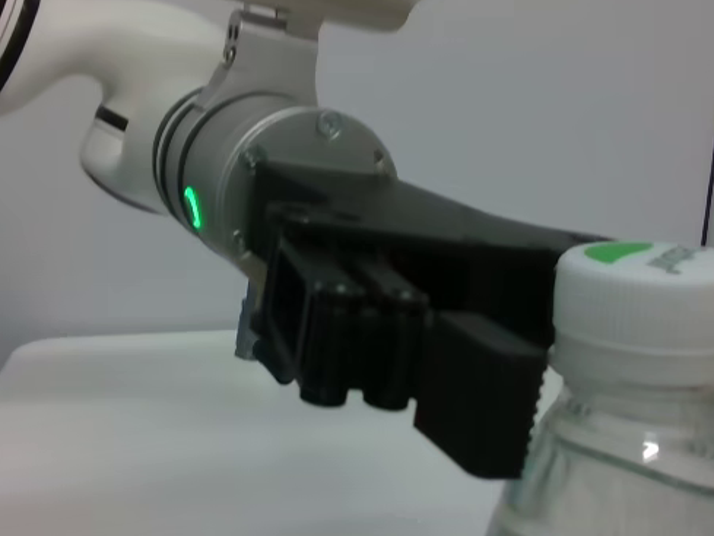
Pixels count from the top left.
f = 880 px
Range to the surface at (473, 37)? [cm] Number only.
72
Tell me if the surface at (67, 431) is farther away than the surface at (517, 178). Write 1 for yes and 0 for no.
0
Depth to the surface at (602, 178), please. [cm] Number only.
78
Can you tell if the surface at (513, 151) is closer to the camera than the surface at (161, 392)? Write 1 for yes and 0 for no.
0
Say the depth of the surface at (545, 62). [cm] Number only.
74
